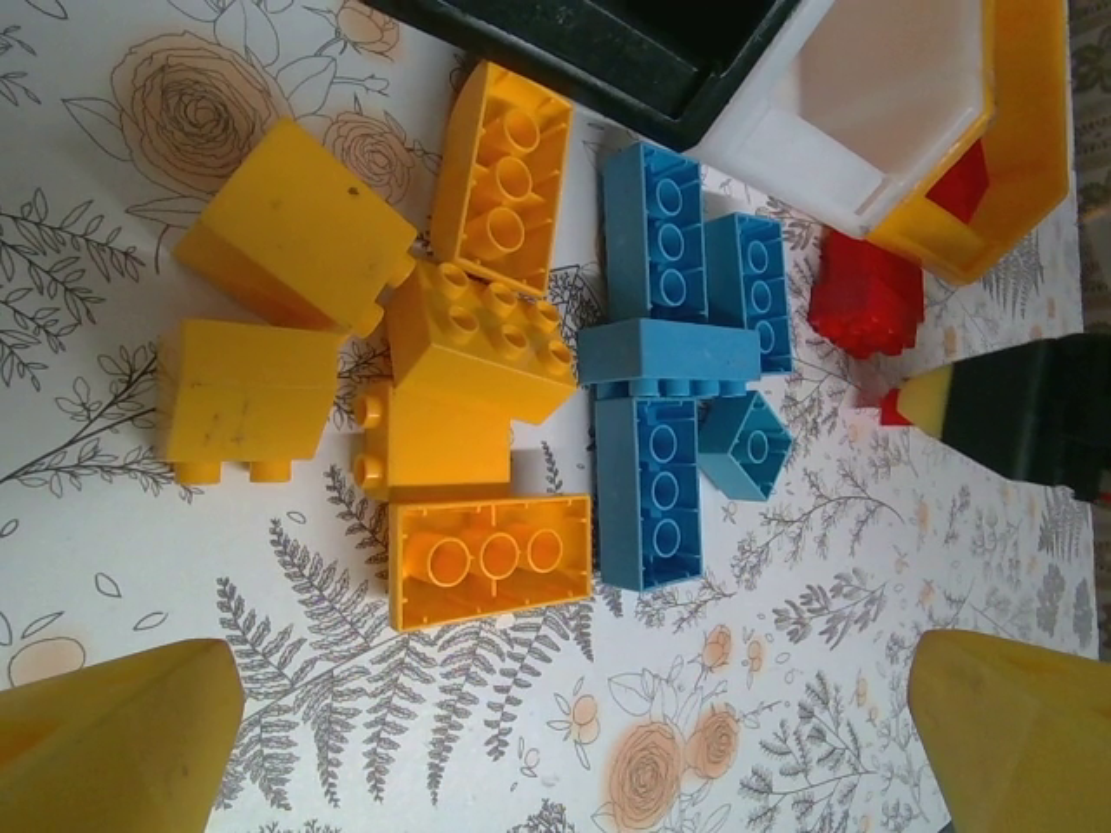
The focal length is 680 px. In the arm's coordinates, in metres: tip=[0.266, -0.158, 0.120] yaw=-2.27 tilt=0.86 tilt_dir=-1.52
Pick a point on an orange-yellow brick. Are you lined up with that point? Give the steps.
Orange-yellow brick: pixel (295, 238)
Spot straight below the gripper: (308, 582)
Gap right in the image: about -0.016 m
Gap up in the image: about 0.078 m
Image right, in the arm's axes = (cos(yaw), sin(yaw)) = (cos(-2.27), sin(-2.27)) = (-0.644, -0.765)
Image up, in the arm's axes = (-sin(yaw), cos(yaw)) = (0.765, -0.644)
Move = gap right * image right + gap up * image up = -0.016 * (-0.644, -0.765) + 0.078 * (0.765, -0.644) = (0.070, -0.038) m
Target = tip + move = (0.266, -0.158) + (0.070, -0.038) = (0.336, -0.196) m
Distance to move = sqrt(0.070^2 + (-0.038)^2) = 0.080 m
Lined up (within 0.02 m)? 0.080 >= 0.02, so no
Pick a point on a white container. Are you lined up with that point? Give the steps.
White container: pixel (861, 94)
Spot straight below the gripper: (308, 582)
Gap right in the image: about 0.233 m
Gap up in the image: about 0.200 m
Image right, in the arm's axes = (cos(yaw), sin(yaw)) = (cos(-2.27), sin(-2.27)) = (-0.644, -0.765)
Image up, in the arm's axes = (-sin(yaw), cos(yaw)) = (0.765, -0.644)
Move = gap right * image right + gap up * image up = 0.233 * (-0.644, -0.765) + 0.200 * (0.765, -0.644) = (0.003, -0.307) m
Target = tip + move = (0.266, -0.158) + (0.003, -0.307) = (0.269, -0.465) m
Distance to move = sqrt(0.003^2 + (-0.307)^2) = 0.307 m
Lined up (within 0.02 m)? 0.307 >= 0.02, so no
